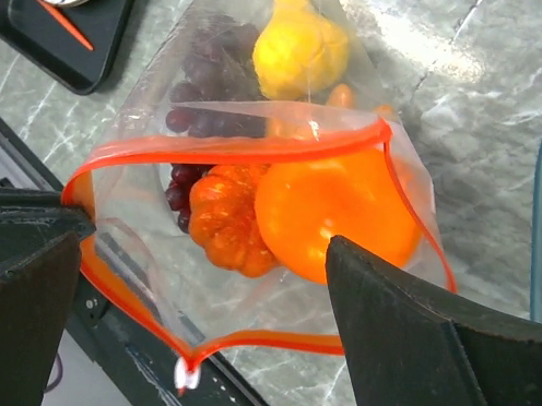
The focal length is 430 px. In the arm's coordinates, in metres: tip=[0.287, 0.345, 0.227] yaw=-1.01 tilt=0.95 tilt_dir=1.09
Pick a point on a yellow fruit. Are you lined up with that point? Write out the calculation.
Yellow fruit: at (299, 50)
Spot straight below the gripper: (299, 214)
Gap right in the image ≈ -0.035 m
Gap up in the image ≈ 0.097 m
Image right, in the arm's axes = (cos(yaw), sin(yaw)) = (cos(-1.01), sin(-1.01)) = (0.532, -0.847)
Image up, in the arm's axes = (-sin(yaw), cos(yaw)) = (0.847, 0.532)
Move = gap right * image right + gap up * image up = -0.035 * (0.532, -0.847) + 0.097 * (0.847, 0.532) = (0.064, 0.081) m
New position = tip + move = (0.287, 0.345) + (0.064, 0.081) = (0.351, 0.426) m
Length of the move = sqrt(0.064^2 + 0.081^2) = 0.103 m
Lined up (within 0.02 m)? 0.103 >= 0.02, so no
